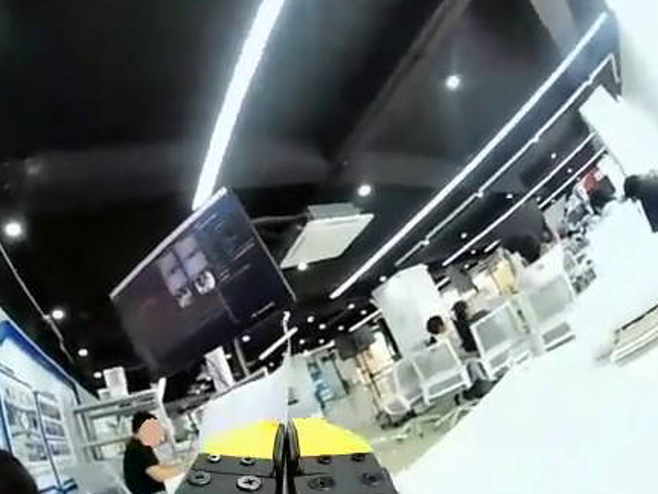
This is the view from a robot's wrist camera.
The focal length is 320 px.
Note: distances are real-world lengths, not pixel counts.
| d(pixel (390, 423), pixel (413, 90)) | 419 centimeters |
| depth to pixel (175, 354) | 83 centimeters |
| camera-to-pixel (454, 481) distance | 44 centimeters |
